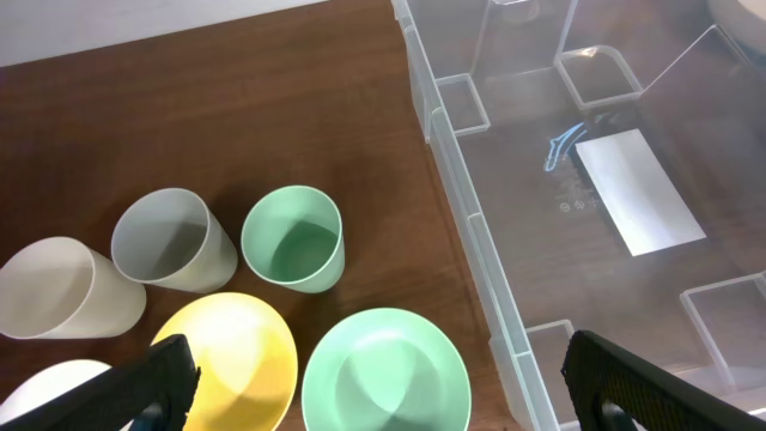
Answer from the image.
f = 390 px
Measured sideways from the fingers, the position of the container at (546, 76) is eighteen centimetres right.
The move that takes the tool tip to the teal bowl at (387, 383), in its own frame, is zero centimetres right, nineteen centimetres down and sixteen centimetres forward.
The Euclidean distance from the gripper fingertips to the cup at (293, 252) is twenty-eight centimetres.
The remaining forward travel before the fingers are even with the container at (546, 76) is thirty-nine centimetres.
